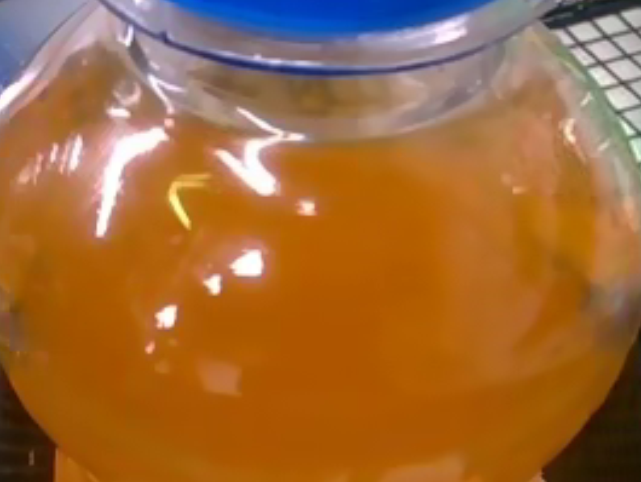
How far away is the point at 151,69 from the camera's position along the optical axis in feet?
0.203

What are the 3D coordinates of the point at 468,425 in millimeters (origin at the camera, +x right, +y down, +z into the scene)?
(9, 12, 64)

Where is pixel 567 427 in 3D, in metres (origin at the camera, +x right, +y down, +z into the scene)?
(0.017, 0.013, 0.071)

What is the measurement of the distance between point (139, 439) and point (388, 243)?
2.1cm

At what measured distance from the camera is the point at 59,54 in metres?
0.070

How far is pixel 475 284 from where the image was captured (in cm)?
6.3

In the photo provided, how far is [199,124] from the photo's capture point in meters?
0.062

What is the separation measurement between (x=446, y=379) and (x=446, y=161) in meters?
0.014

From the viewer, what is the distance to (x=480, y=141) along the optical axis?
2.48 inches

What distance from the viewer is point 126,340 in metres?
0.063

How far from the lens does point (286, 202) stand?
0.201 ft

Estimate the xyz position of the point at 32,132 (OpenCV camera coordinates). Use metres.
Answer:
(-0.021, -0.008, 0.067)

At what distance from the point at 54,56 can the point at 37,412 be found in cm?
2.7

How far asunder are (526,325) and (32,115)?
0.037 metres

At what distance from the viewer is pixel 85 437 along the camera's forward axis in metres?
0.067

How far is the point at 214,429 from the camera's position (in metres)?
0.063

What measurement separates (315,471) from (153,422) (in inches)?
0.44
